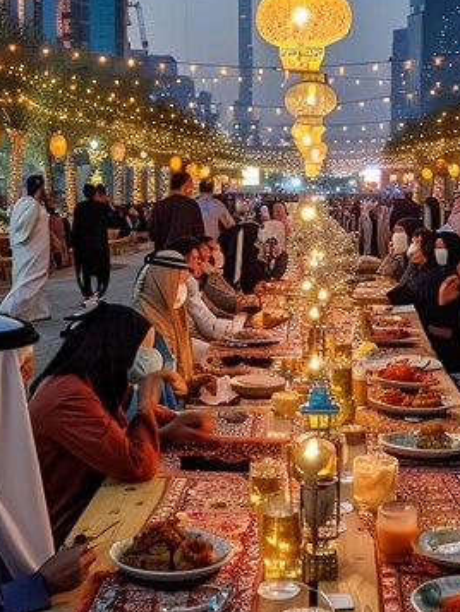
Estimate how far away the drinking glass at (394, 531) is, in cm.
281.4
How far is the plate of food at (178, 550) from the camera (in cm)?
269.1
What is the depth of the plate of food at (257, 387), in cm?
509.4
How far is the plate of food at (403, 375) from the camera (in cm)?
522.7
